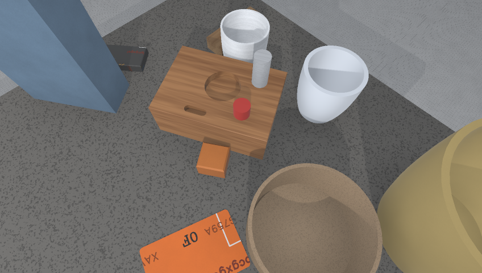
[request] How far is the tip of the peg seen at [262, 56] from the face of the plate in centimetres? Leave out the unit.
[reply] 3.6
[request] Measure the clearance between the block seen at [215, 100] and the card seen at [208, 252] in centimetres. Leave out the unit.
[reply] 6.0
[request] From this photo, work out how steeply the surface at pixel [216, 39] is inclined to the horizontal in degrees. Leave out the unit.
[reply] 0
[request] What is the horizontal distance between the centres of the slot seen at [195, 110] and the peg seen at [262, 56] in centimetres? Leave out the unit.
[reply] 7.1
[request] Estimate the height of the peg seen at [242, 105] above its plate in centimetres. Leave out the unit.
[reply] 1.4
